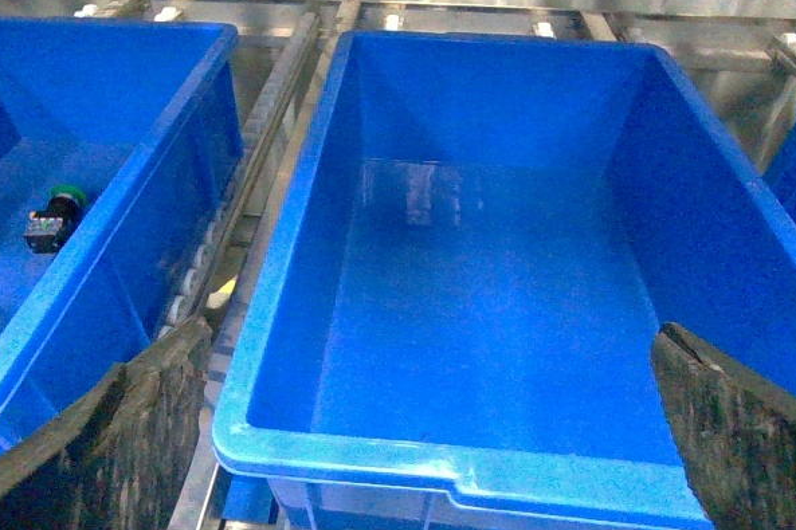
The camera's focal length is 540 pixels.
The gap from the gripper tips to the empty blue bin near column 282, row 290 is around 9.6 in.
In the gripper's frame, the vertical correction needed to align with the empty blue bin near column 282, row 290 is 5.4 in down.
